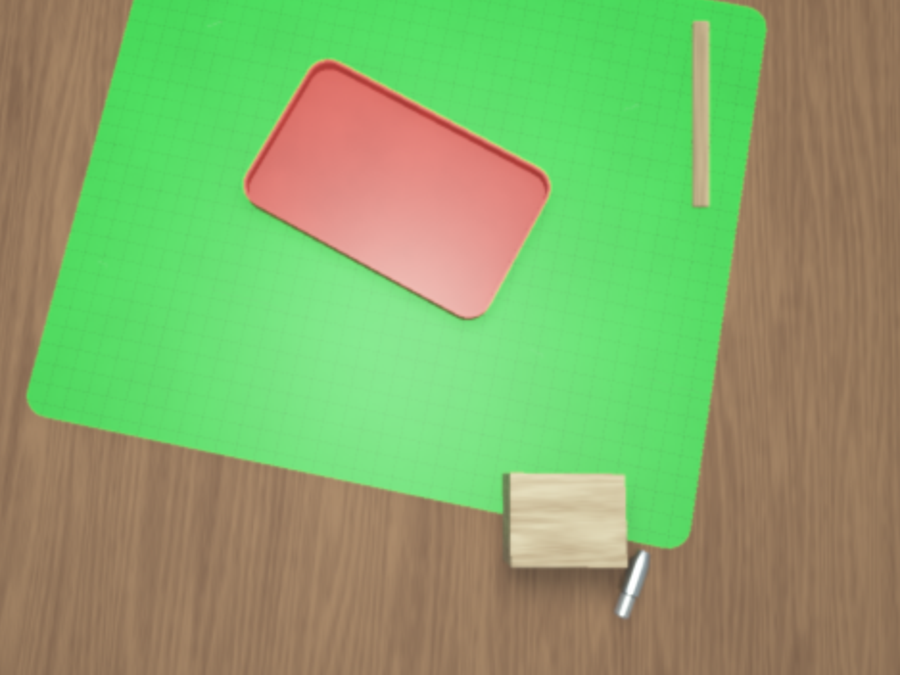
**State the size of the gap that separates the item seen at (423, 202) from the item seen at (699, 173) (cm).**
Approx. 8.8 cm

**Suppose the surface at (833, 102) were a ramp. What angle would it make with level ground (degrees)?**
Approx. 0°

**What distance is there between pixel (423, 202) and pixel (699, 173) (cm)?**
Approx. 17.0 cm

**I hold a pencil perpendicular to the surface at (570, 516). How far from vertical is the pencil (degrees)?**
Approx. 0°

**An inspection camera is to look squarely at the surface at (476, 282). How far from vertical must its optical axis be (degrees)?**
Approx. 0°

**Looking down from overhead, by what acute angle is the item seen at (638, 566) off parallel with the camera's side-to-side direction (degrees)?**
Approx. 68°

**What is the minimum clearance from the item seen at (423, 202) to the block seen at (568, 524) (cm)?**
Approx. 9.2 cm

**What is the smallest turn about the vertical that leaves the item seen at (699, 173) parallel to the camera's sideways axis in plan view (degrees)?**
Approx. 87°

